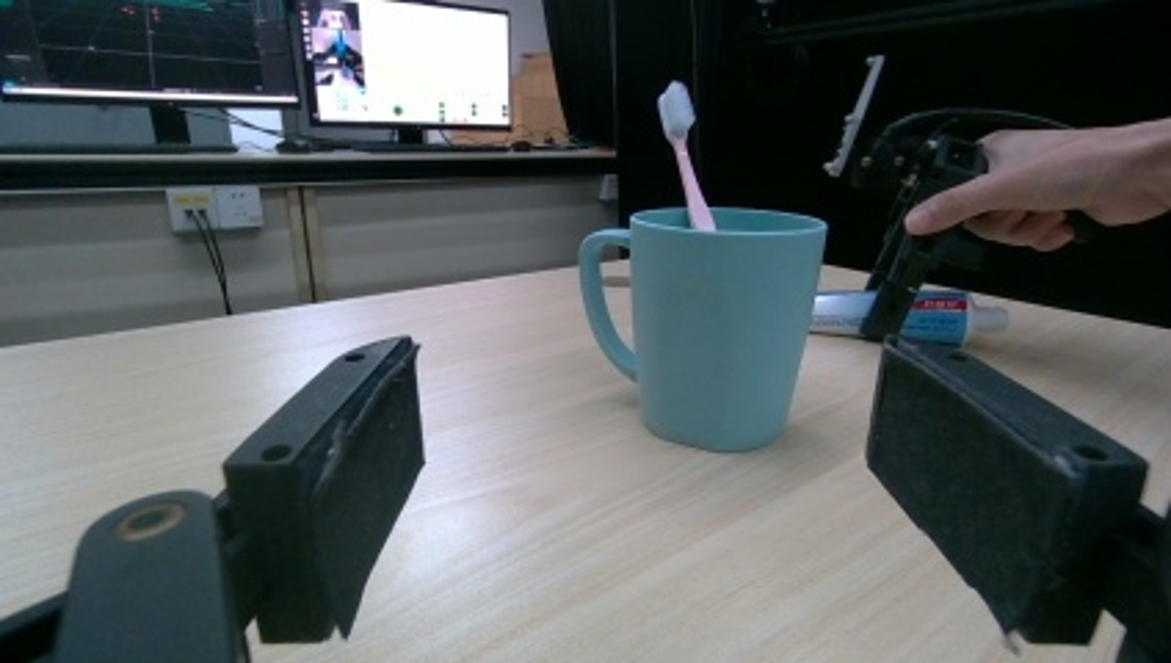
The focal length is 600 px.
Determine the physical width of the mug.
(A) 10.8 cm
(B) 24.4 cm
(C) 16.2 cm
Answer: (A)
